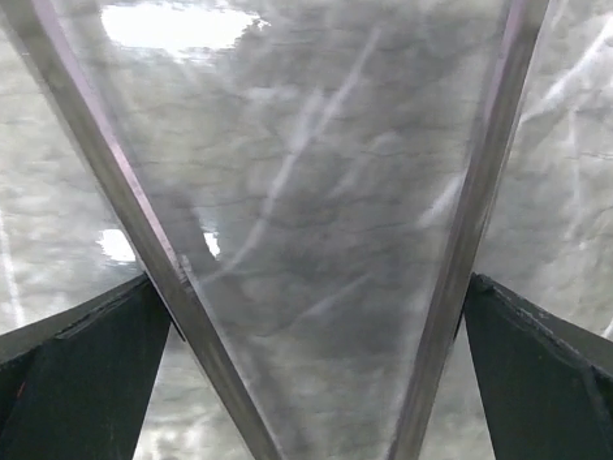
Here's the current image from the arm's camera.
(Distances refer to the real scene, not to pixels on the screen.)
Going straight from the spot at (560, 258) to the spot at (186, 25) covers 5.2 inches.
Judging by eye, the spot at (221, 205) is 5.9 inches from the camera.
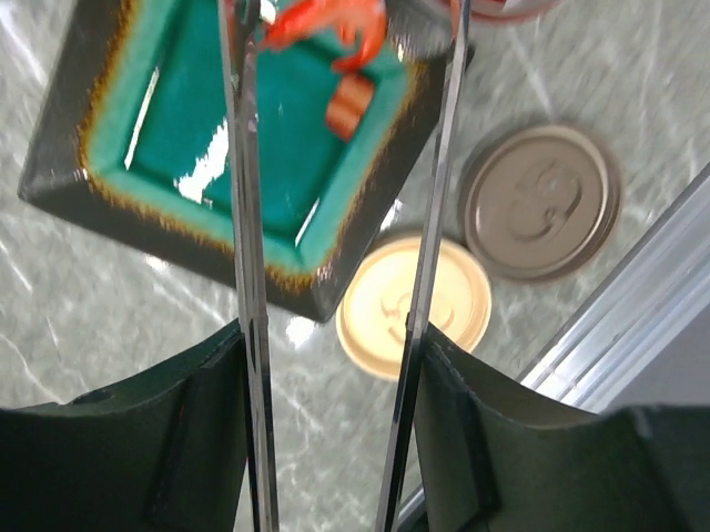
Going straight from the spot at (600, 346) to the spot at (332, 427) covers 9.6 inches.
Judging by eye, the spot at (600, 346) is 14.7 inches from the camera.
